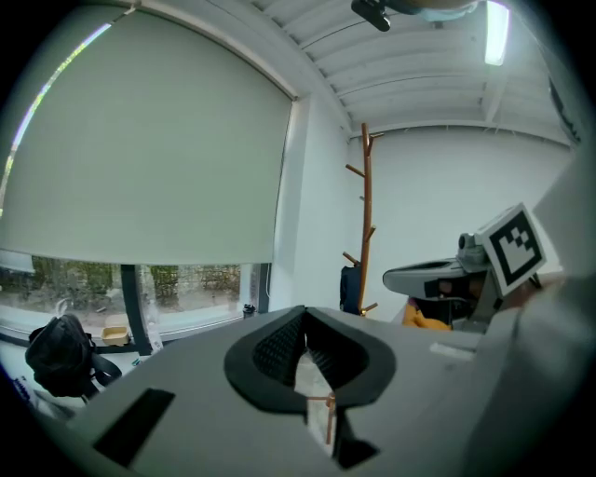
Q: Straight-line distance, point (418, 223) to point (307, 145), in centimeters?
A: 147.0 cm
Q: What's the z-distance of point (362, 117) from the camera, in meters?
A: 1.594 m
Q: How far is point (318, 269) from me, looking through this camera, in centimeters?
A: 124.2 cm
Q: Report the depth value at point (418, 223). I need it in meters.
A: 1.345 m
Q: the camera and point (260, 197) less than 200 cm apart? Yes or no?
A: Yes
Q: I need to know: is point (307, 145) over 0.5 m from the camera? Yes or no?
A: Yes
